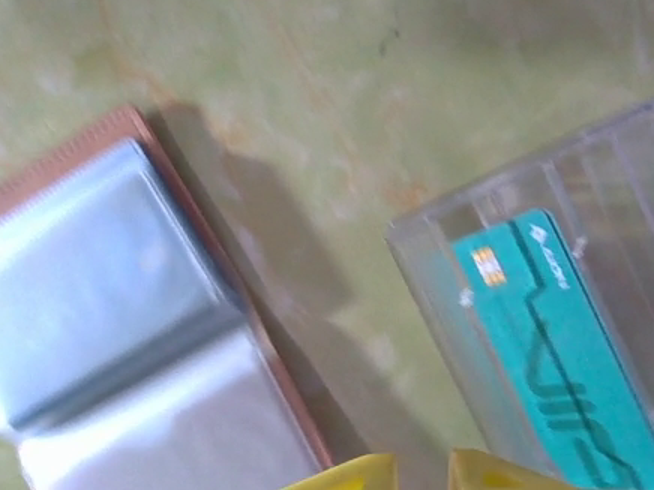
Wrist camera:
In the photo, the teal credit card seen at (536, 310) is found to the right of the gripper.
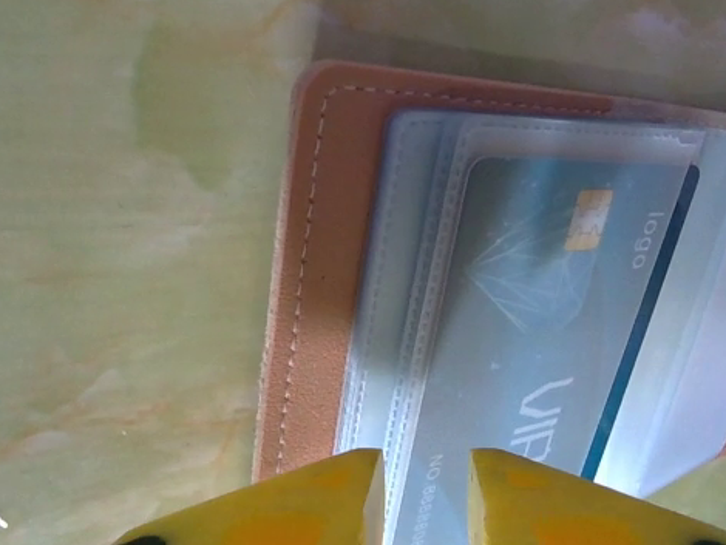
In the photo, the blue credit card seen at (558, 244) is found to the right of the gripper.
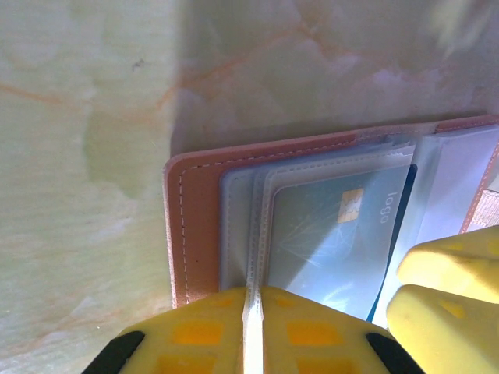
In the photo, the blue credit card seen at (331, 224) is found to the right of the gripper.
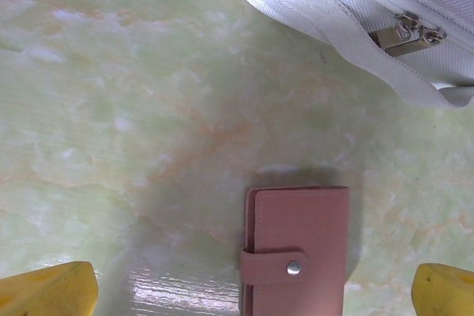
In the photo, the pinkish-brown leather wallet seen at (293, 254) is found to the right of the gripper.
